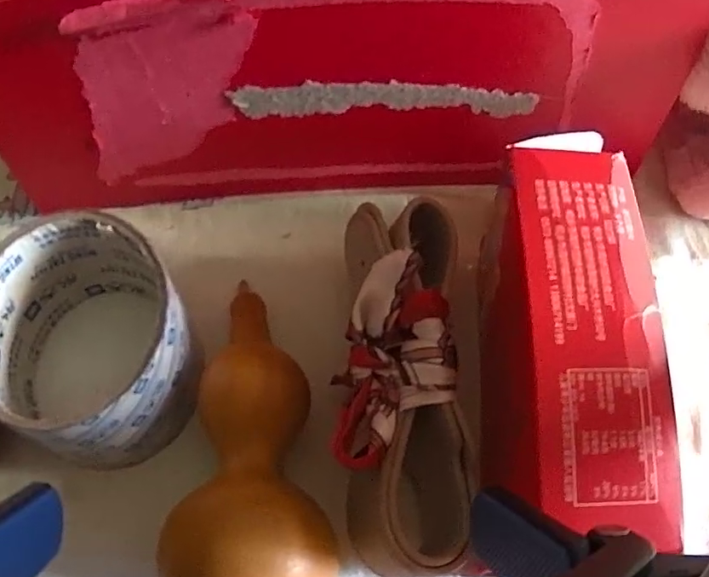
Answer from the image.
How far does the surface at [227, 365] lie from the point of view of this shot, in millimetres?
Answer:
210 mm
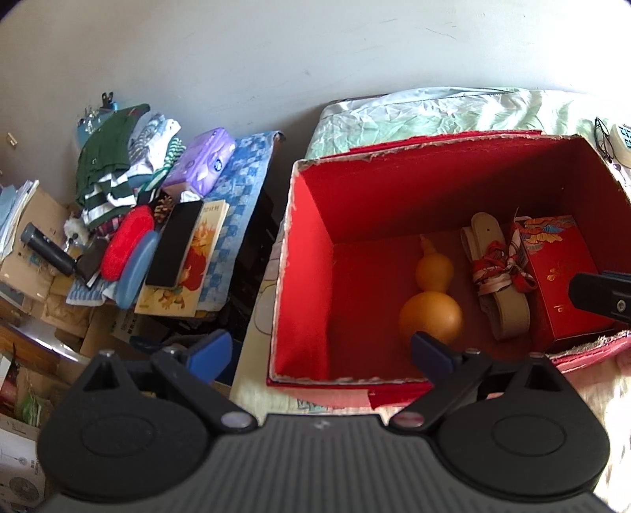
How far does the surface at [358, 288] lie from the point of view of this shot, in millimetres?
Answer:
320 mm
